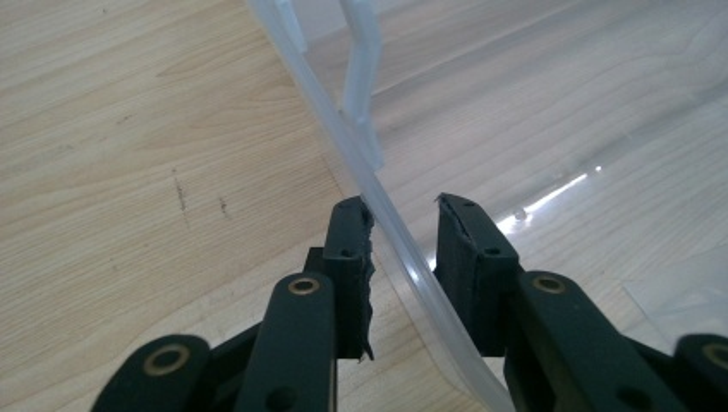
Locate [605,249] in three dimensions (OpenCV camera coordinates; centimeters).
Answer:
(11.6, 2.1, 17.8)

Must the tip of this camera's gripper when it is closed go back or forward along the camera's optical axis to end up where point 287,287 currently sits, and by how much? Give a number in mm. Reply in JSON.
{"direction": "back", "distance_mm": 42}

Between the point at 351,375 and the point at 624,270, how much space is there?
5.32 inches

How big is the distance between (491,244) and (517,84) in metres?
0.179

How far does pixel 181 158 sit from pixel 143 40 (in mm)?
116

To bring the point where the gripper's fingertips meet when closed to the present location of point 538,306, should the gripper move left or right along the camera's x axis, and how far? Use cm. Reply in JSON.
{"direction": "right", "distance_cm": 2.1}

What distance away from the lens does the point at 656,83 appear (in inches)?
8.55

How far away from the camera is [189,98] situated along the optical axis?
0.242m

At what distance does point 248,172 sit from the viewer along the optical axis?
0.703ft

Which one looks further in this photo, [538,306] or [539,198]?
[539,198]

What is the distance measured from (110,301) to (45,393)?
4.6cm

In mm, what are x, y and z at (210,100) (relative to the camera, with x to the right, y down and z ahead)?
(-100, -68, 240)

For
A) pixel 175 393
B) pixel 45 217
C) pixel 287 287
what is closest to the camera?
pixel 175 393

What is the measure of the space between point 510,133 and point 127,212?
0.221 m

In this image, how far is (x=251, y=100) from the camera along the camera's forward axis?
0.237 m

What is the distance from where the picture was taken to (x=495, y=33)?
24.5cm

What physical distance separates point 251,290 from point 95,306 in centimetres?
8.1

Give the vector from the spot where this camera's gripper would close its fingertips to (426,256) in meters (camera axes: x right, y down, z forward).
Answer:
(0.021, 0.018, 0.070)

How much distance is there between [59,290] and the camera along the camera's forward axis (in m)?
0.192

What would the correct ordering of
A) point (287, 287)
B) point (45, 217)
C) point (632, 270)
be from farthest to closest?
point (45, 217) → point (632, 270) → point (287, 287)

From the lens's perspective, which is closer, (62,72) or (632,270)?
(632,270)

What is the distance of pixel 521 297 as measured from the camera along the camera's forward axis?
0.227 feet

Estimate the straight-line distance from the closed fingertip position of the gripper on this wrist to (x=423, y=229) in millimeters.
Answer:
79

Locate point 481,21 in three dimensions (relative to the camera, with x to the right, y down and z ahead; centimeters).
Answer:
(7.9, -12.4, 25.0)

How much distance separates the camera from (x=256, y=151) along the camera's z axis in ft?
0.720

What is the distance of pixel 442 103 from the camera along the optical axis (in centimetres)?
22.3

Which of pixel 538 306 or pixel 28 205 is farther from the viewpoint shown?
pixel 28 205
